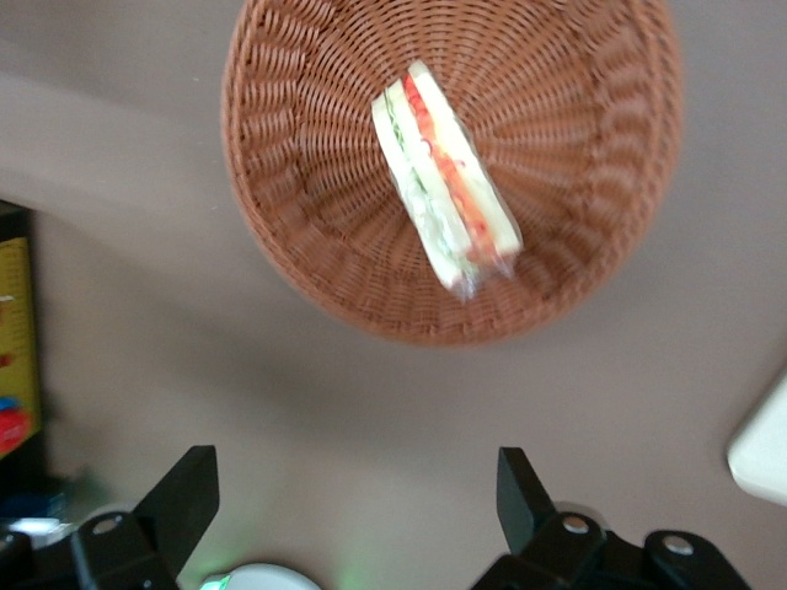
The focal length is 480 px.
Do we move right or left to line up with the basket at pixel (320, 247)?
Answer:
left
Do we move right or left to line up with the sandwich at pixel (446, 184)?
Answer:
right
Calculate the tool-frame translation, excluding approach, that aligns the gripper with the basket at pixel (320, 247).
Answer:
4.7 cm to the left / 5.8 cm up
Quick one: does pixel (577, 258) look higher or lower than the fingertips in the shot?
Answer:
higher
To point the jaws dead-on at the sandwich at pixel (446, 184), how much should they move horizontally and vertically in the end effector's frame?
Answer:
4.1 cm to the right / 9.9 cm up
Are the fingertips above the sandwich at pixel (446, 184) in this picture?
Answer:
no
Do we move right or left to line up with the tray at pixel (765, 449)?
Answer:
right
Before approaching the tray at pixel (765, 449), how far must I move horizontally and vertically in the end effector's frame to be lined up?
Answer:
33.0 cm to the right / 11.4 cm down
